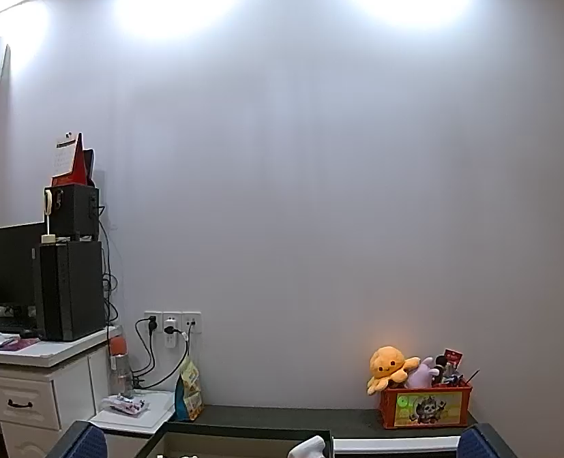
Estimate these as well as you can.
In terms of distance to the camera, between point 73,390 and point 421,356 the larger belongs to point 421,356.
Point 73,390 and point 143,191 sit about 0.83 m from each other.
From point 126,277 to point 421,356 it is 1.23 m.
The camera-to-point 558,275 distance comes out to 1.50 m.
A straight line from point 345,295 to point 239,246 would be 0.44 m long.
